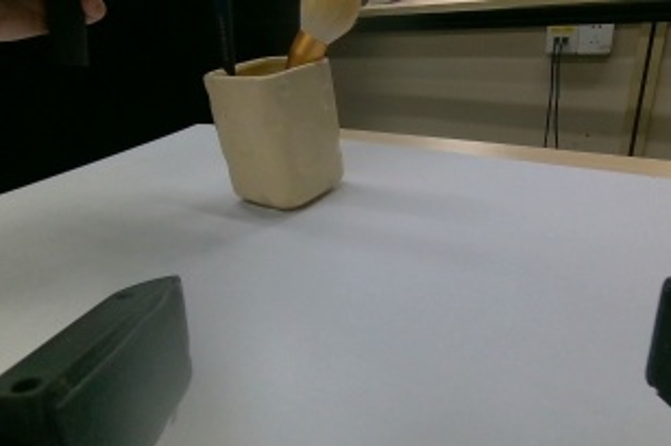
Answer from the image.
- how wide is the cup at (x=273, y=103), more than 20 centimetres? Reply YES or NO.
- NO
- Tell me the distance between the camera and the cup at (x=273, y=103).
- ~34.5 centimetres
